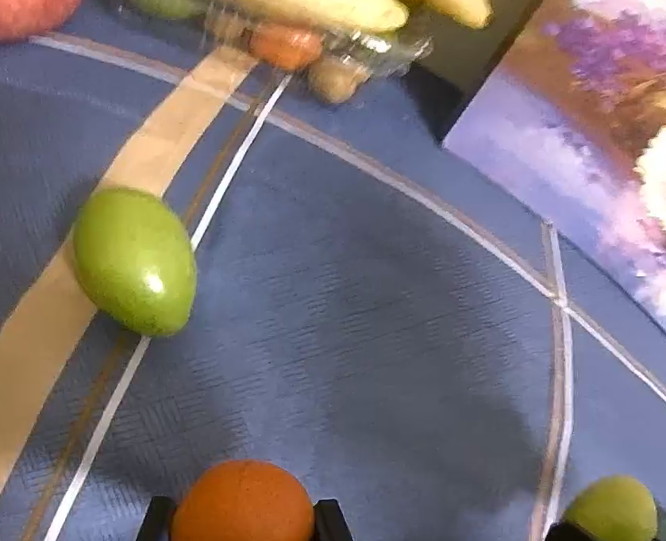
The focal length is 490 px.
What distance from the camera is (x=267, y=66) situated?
27.1cm

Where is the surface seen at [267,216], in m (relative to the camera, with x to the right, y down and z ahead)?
(-0.027, -0.023, 0.206)

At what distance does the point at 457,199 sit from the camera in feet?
0.913

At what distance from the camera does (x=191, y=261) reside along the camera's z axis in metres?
0.155

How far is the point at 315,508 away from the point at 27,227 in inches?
5.60

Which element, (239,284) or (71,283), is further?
(239,284)

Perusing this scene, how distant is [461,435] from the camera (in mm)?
195

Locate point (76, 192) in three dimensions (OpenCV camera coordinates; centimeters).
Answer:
(-9.8, -3.5, 17.2)

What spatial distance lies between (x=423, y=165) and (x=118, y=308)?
0.199 meters

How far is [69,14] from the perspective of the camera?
0.219m

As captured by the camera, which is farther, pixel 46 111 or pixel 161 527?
pixel 46 111

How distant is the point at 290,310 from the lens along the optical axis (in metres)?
0.186

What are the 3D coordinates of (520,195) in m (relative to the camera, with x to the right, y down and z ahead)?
(0.128, -0.055, 0.315)

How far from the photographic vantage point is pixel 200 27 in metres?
0.262

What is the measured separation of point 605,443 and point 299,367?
7.74 inches

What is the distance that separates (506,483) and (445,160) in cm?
19.0

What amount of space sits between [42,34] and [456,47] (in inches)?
11.32

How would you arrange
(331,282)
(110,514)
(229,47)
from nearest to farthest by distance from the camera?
(110,514)
(331,282)
(229,47)

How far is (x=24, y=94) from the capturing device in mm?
188

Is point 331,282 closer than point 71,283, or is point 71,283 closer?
point 71,283

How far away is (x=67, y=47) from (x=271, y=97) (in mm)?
115

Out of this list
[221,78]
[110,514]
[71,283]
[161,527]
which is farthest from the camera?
[221,78]

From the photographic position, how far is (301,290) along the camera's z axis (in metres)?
0.193
